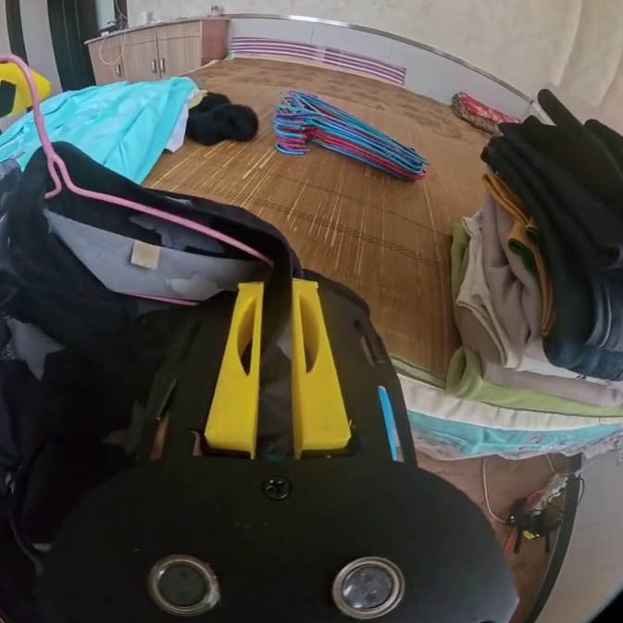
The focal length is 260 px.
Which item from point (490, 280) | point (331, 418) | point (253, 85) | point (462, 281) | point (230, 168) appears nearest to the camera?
point (331, 418)

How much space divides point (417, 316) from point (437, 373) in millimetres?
91

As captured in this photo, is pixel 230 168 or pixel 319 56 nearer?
pixel 230 168

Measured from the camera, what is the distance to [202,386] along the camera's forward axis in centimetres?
7.0

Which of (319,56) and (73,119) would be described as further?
(319,56)

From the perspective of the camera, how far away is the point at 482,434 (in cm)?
34.9

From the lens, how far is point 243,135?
547mm

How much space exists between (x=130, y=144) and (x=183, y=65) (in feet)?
6.360

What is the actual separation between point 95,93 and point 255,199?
81.9cm

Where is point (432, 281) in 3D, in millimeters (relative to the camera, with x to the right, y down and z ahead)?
(214, -48, 430)

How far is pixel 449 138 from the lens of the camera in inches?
38.55

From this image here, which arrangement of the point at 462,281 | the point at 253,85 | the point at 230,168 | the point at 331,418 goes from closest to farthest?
the point at 331,418 < the point at 462,281 < the point at 230,168 < the point at 253,85

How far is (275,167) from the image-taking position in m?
0.519

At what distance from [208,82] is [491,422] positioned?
170.3 centimetres

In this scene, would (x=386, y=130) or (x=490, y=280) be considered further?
(x=386, y=130)

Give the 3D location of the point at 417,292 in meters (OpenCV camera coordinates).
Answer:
(0.175, -0.028, 0.408)

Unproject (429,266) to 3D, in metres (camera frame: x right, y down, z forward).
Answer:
(0.220, -0.079, 0.448)

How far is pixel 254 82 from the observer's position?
99.5cm

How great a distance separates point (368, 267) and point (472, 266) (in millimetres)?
180

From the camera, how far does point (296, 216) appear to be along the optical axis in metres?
0.438

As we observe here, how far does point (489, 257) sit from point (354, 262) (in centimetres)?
22.1

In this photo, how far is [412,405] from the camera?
12.41 inches

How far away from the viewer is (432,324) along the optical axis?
1.253 ft
